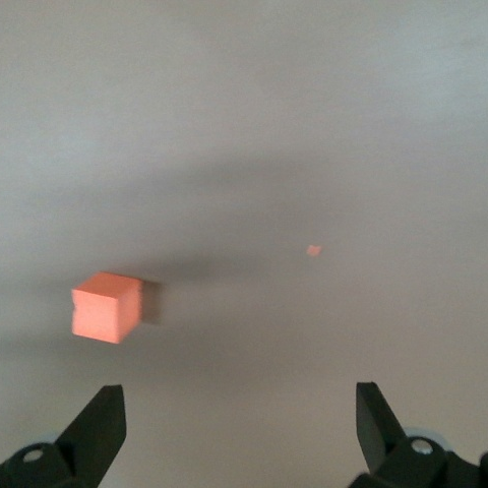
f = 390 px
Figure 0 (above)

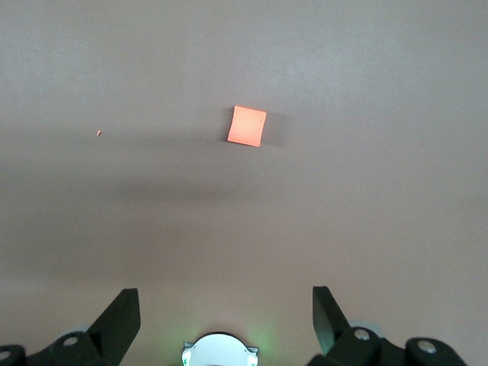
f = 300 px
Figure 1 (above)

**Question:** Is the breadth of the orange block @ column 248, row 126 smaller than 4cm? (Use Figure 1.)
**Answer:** No.

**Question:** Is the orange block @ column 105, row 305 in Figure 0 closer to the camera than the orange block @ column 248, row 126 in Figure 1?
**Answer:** Yes.

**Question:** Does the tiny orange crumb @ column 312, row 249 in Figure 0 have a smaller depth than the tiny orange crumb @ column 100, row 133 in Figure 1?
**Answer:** Yes.

